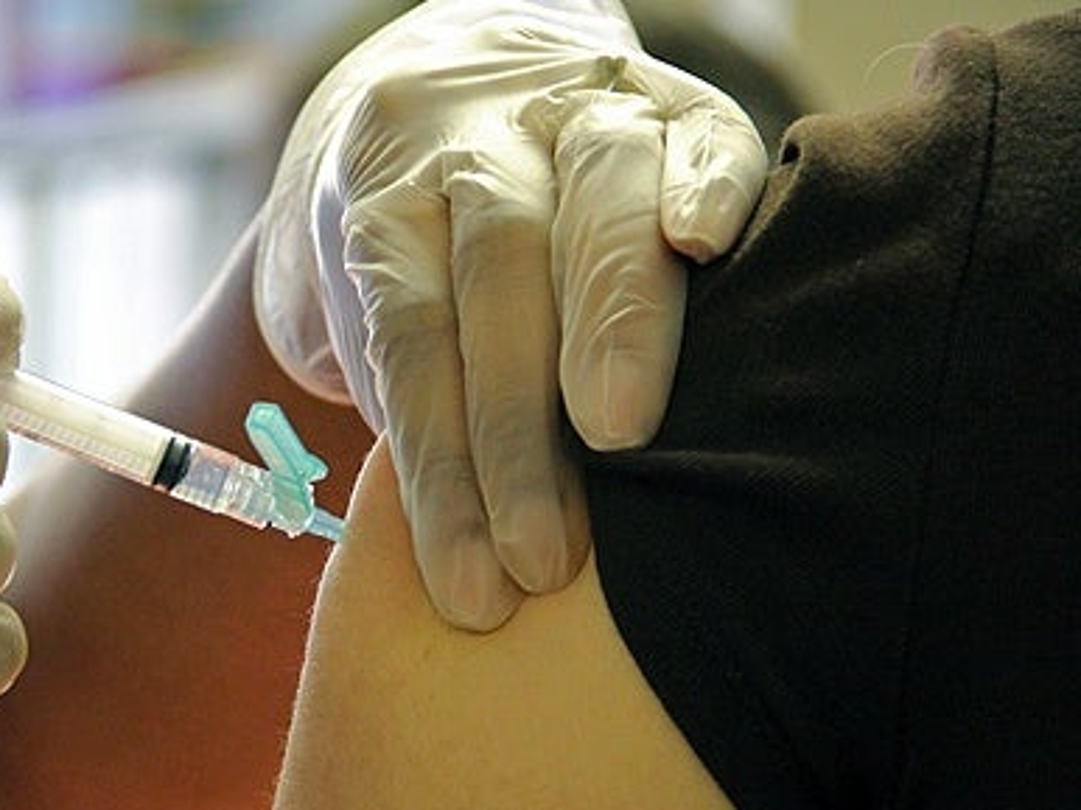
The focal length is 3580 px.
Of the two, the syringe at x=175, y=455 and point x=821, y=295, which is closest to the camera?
Point x=821, y=295.
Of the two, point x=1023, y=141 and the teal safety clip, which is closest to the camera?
Point x=1023, y=141.
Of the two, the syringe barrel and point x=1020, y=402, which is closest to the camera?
Point x=1020, y=402.
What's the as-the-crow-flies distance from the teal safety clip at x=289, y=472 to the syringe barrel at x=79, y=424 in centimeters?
Around 4.2 centimeters.
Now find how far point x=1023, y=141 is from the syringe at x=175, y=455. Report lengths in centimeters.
Around 19.2 centimeters.
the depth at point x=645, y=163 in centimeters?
Around 60.6 centimeters.
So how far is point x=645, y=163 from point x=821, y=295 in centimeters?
Around 6.1 centimeters.
